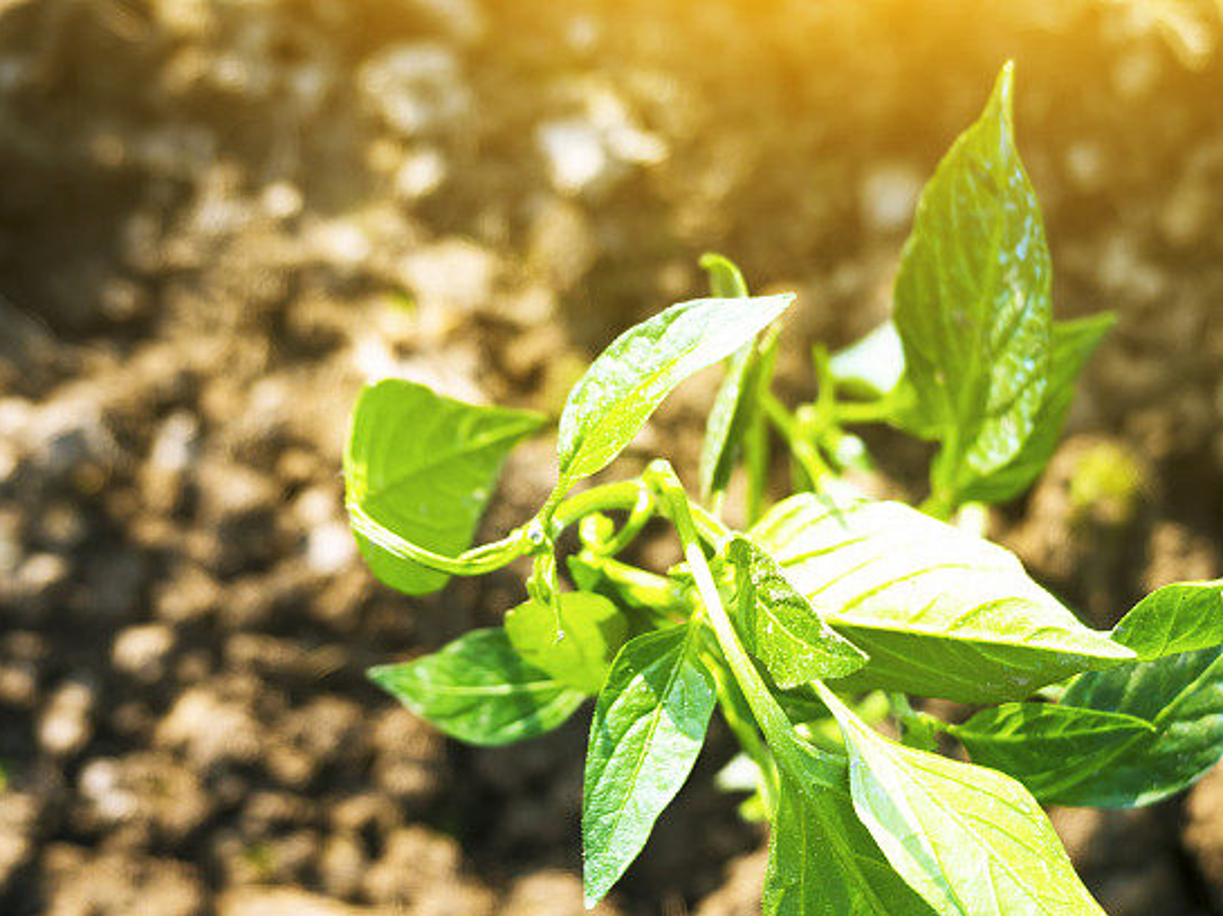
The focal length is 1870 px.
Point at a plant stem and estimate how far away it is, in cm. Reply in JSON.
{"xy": [719, 616], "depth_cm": 26.7}
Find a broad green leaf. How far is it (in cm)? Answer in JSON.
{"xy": [977, 299], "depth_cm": 32.3}
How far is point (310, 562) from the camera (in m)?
0.482
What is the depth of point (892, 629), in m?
0.266
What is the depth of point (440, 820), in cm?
47.2
